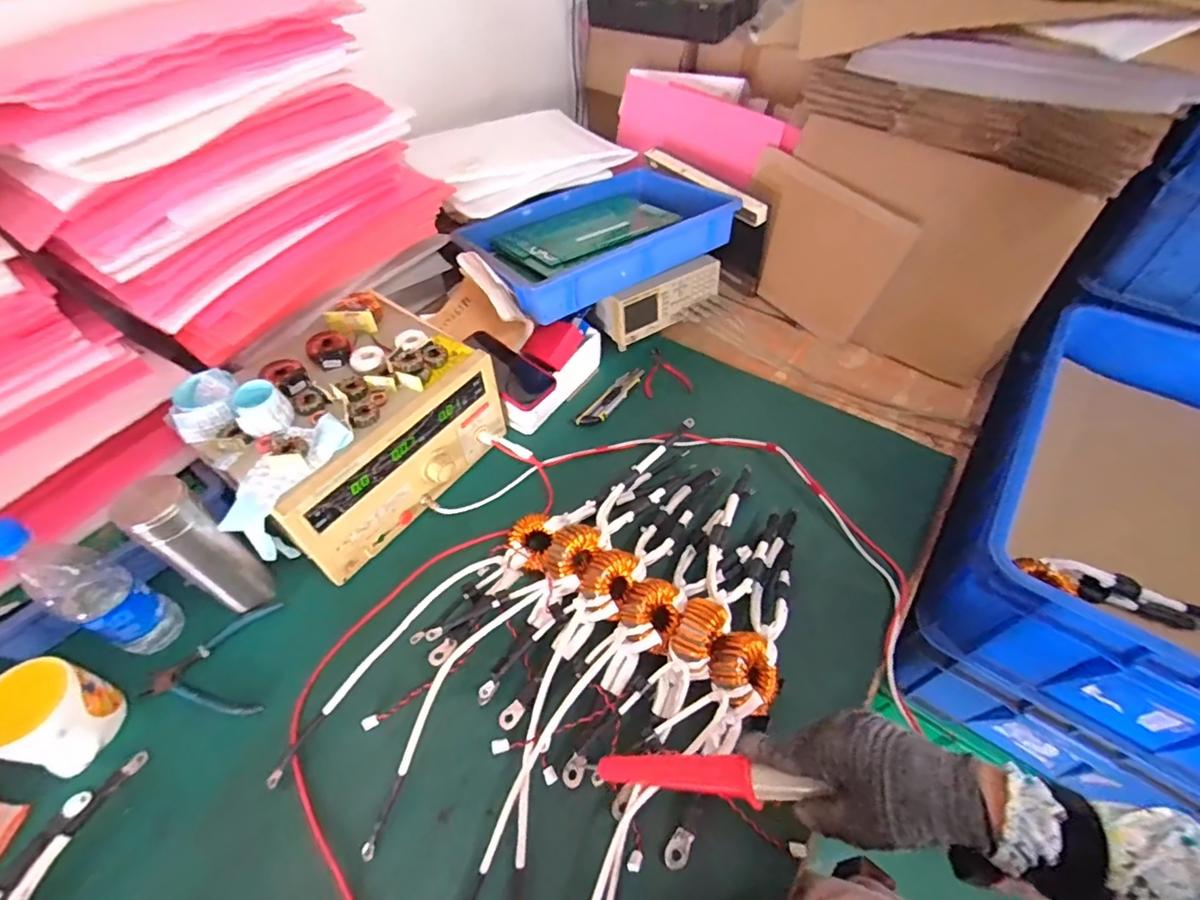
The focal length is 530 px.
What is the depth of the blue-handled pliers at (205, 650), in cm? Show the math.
Opposite edges: (141, 695), (283, 604)
Real span across the view ≈ 19.3 cm
Span in pixels = √((283 - 141)² + (695 - 604)²) = 169 px
Depth = focal length · real span / span in pixels = 530 · 19.3 / 169 = 60.5 cm
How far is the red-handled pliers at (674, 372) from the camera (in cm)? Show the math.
Opposite edges: (642, 386), (693, 386)
Real span across the view ≈ 8.9 cm
Span in pixels = 693 - 642 = 51 px
Depth = focal length · real span / span in pixels = 530 · 8.9 / 51 = 92.5 cm
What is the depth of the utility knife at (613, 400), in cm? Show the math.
Opposite edges: (581, 426), (642, 369)
Real span across the view ≈ 13.8 cm
Span in pixels = √((642 - 581)² + (426 - 369)²) = 83 px
Depth = focal length · real span / span in pixels = 530 · 13.8 / 83 = 88.1 cm
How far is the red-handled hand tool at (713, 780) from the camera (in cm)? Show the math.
Opposite edges: (603, 757), (824, 795)
Real span across the view ≈ 18.3 cm
Span in pixels = √((824 - 603)² + (795 - 757)²) = 224 px
Depth = focal length · real span / span in pixels = 530 · 18.3 / 224 = 43.3 cm
